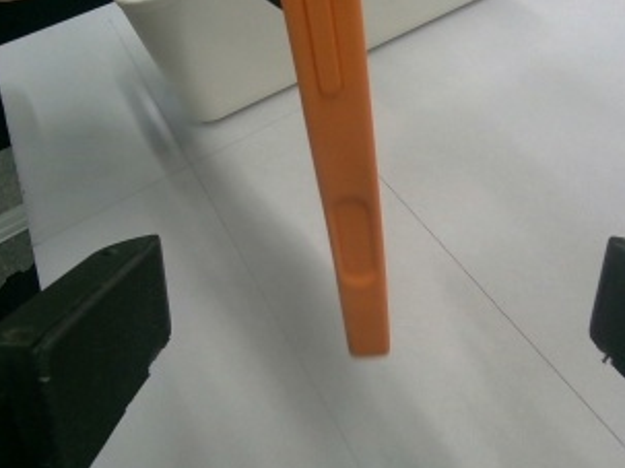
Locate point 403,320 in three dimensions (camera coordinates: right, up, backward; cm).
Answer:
(4.4, -4.1, -21.3)

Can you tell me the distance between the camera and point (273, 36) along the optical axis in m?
0.281

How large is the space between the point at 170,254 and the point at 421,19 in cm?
24.2

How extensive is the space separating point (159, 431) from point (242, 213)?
122 mm

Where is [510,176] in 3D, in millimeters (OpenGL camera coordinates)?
(112, 33, -246)

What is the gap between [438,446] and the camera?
18.1 centimetres

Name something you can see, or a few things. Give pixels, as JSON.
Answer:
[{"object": "case", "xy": [345, 190]}]

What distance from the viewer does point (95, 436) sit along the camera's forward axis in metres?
0.071

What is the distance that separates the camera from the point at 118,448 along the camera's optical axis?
20.7 centimetres

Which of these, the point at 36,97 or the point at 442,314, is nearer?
the point at 442,314

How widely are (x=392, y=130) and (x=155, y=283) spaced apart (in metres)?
0.220

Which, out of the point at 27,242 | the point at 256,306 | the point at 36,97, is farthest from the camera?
the point at 27,242

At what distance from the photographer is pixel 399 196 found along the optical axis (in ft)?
0.831

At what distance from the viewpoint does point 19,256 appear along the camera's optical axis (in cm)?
125.3

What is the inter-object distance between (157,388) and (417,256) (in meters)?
0.143

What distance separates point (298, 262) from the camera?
0.243 meters

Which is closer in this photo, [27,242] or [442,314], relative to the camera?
[442,314]

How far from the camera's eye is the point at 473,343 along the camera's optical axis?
0.201 m
